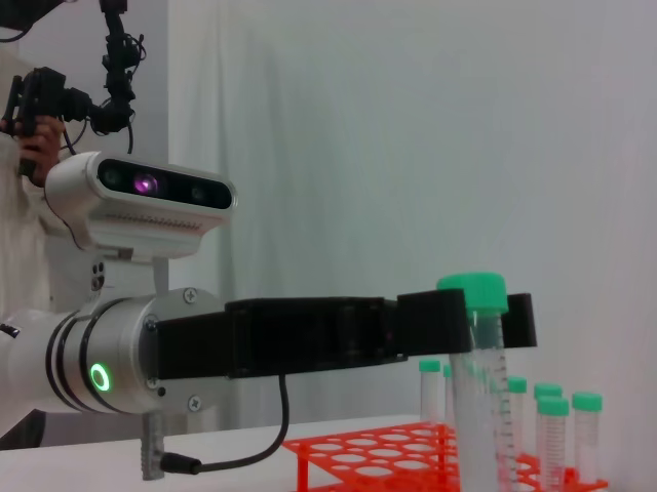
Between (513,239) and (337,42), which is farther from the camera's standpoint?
(337,42)

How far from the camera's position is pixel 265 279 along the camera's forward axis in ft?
4.092

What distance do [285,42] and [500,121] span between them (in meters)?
0.555

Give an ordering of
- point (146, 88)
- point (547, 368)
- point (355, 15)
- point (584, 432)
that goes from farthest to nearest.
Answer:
point (146, 88) > point (355, 15) > point (547, 368) > point (584, 432)

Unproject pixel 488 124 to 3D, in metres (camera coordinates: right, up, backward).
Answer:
(0.186, 0.150, -0.760)

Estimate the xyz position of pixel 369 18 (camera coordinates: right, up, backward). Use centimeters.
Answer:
(5.2, 35.3, -96.4)

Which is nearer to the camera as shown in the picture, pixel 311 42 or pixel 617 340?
pixel 617 340

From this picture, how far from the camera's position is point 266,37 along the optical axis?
1216 mm

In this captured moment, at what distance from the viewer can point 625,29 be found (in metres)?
0.609

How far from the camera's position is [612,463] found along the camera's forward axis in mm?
603

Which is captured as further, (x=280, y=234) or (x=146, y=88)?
(x=146, y=88)

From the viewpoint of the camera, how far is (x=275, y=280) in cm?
121.6

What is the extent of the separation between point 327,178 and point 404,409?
0.408m

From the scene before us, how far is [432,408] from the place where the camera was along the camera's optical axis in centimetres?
62.7

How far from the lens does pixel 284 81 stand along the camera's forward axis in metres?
1.165

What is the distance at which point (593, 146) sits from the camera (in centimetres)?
63.2

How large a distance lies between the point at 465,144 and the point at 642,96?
0.777ft

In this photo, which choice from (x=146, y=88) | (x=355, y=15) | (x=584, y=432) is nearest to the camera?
(x=584, y=432)

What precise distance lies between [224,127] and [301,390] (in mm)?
610

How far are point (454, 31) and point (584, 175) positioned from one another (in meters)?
0.290

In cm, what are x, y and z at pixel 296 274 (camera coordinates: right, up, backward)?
(-7.4, -5.0, -116.5)

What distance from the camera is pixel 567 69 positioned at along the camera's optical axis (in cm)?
66.5

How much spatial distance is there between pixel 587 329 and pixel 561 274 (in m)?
0.064
